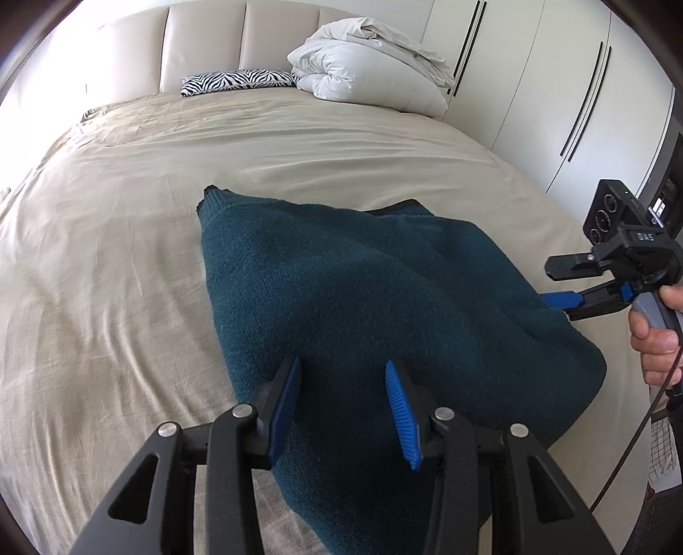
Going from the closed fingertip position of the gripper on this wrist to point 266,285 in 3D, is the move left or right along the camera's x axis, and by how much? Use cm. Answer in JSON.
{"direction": "left", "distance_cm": 4.0}

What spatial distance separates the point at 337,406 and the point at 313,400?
0.010 meters

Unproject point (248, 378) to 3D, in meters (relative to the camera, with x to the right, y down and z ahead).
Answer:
(-0.042, 0.038, 0.111)

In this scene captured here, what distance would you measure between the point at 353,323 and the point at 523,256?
0.339 m

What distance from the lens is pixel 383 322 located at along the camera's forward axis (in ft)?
0.444

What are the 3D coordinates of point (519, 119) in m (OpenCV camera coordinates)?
(1.285, -1.270, 1.247)

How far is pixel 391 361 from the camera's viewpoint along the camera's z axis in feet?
0.356

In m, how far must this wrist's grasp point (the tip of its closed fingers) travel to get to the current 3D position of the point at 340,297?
0.034

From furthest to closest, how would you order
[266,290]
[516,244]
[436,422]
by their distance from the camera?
1. [516,244]
2. [266,290]
3. [436,422]

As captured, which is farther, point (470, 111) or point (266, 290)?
point (470, 111)

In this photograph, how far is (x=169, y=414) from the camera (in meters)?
0.118

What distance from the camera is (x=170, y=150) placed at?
1.127 feet

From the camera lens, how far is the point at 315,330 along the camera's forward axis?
126 millimetres

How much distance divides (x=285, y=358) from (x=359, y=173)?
334 mm

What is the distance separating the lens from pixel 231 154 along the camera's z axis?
34.5 cm

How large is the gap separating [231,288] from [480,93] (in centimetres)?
236.8

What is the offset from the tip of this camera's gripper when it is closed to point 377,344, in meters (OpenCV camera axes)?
(0.018, -0.011, -0.003)

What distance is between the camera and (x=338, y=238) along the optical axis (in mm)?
177

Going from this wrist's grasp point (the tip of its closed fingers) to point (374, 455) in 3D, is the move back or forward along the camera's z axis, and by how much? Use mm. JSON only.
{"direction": "back", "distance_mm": 36}

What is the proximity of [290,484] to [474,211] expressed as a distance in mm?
432

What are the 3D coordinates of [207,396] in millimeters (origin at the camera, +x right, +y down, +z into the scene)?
(-78, 59, 132)

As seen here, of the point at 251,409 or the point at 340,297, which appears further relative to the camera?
the point at 340,297

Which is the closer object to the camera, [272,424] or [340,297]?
[272,424]

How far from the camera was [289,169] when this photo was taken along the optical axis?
12.98 inches

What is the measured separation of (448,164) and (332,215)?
17.76 inches

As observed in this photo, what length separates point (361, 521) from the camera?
3.07 inches

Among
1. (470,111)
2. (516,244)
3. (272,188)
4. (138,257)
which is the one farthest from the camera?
(470,111)
